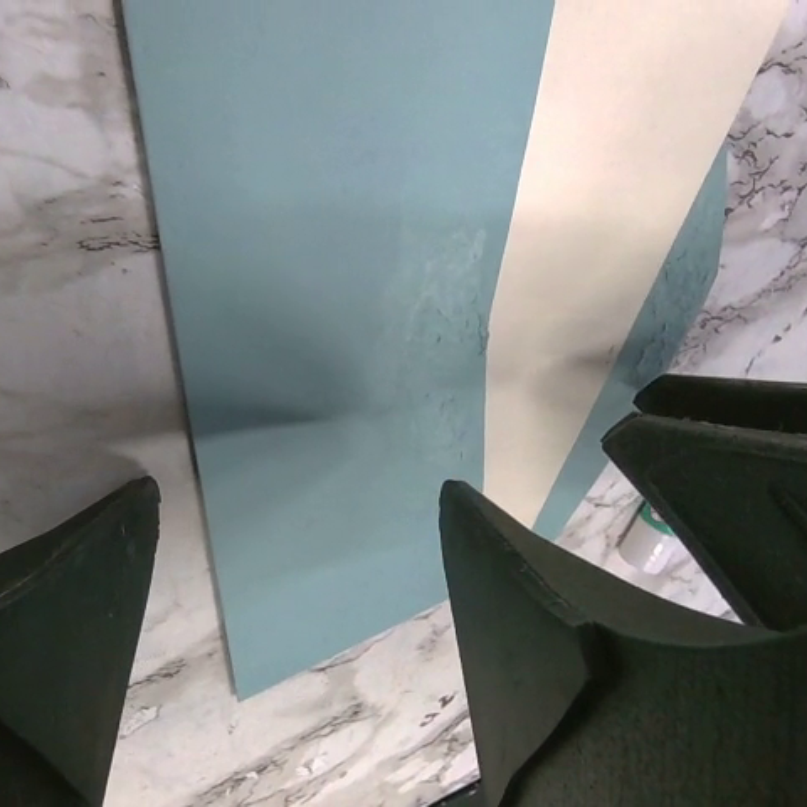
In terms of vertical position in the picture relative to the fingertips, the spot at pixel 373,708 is further down.
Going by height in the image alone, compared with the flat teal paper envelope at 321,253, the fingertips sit lower.
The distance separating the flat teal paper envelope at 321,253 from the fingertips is 5.4 cm.
